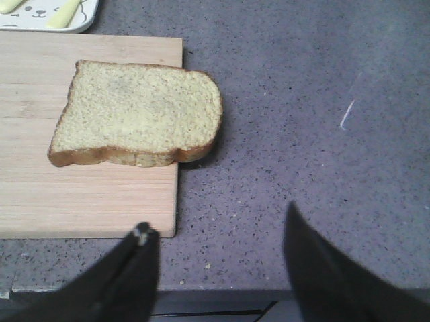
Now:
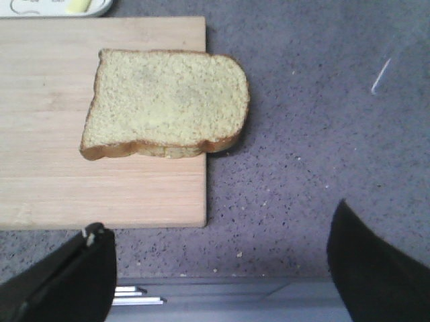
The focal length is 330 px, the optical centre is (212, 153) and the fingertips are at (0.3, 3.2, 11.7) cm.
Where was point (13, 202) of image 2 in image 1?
out of view
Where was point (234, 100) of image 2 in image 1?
[208, 112]
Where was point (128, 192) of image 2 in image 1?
[95, 199]
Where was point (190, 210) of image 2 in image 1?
[159, 218]
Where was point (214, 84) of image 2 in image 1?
[188, 97]
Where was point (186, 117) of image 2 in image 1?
[159, 126]
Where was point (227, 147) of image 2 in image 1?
[199, 158]
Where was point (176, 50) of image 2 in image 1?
[153, 65]
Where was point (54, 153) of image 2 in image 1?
[21, 159]
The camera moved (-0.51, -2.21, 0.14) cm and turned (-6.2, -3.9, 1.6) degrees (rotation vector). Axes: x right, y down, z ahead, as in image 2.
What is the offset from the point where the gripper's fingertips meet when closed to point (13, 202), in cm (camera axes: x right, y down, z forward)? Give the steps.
Match in image 1: out of view, so can't triangulate
Estimated depth ≈ 27.0 cm
Right of the camera ≈ -16.1 cm
Down from the camera ≈ 4.0 cm
Offset = (right, down, depth) - fingertips = (-16.1, 4.0, 27.0) - (0.3, 3.2, 11.7) = (-16.4, 0.8, 15.3) cm
Between the fingers? no
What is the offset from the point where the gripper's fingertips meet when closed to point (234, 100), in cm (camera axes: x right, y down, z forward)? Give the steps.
Match in image 1: (208, 112)
Lens distortion: small
Corrected for the turn = (208, 112) rotated by (6.2, 3.9, -1.6) degrees = (229, 75)
Disparity in y = 75 - 100 = -25 px
Pixels from centre = 75 - 153 = -78 px
Depth = (focal length · move down - pixels from centre · move ahead) / disparity = (330 · (-2.21) - (-78) · 0.14) / (-25) = (-729.3 - (-10.92)) / (-25) = -718.38 / (-25) = 28.7 cm
Right of the camera = (x - centre x) · depth / focal length = (234 - 212) · 28.7 / 330 = 1.9 cm
Down from the camera = (y - centre y) · depth / focal length = (100 - 153) · 28.7 / 330 = -4.6 cm
Offset = (right, down, depth) - fingertips = (1.9, -4.6, 28.7) - (0.3, 3.2, 11.7) = (1.6, -7.8, 17.0) cm
Between the fingers? no
